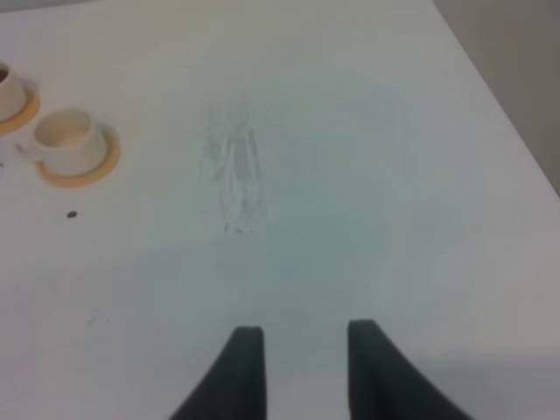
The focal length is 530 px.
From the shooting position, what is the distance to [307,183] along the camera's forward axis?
46.8 centimetres

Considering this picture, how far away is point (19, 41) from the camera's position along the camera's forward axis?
2.029ft

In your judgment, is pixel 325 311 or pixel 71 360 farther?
pixel 325 311

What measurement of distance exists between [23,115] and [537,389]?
537mm

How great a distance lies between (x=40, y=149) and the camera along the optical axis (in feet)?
1.452

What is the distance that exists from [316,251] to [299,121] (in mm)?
156

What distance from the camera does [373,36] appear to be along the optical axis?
603 millimetres

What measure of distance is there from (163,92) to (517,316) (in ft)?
1.290

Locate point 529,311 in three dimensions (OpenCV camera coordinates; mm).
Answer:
(181, 71, 383)

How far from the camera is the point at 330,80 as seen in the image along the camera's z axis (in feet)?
1.828

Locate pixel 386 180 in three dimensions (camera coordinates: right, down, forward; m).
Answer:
(0.096, -0.029, 0.466)

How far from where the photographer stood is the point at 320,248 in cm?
42.3

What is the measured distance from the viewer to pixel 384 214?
1.453 feet

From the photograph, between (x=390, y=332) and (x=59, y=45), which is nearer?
(x=390, y=332)

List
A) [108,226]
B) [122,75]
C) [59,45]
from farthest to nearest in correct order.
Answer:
[59,45] → [122,75] → [108,226]

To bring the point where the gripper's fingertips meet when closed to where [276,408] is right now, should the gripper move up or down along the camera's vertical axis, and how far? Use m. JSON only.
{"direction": "down", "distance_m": 0.096}

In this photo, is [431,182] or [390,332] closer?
[390,332]

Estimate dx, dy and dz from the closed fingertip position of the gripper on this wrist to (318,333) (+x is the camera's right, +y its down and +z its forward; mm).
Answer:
(24, 55, 258)

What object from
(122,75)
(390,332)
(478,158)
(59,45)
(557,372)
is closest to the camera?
(557,372)

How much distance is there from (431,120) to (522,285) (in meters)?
0.188

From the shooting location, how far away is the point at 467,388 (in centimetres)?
35.0

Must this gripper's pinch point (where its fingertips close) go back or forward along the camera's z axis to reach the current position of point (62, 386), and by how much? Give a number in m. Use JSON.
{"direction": "back", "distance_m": 0.027}

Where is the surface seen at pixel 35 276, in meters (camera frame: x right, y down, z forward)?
(-0.189, 0.049, 0.414)

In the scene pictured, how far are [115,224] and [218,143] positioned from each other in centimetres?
12.4

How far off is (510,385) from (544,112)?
1.768ft

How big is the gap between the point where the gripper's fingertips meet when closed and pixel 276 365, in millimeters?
254

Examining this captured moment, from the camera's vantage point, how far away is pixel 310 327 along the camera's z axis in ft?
1.248
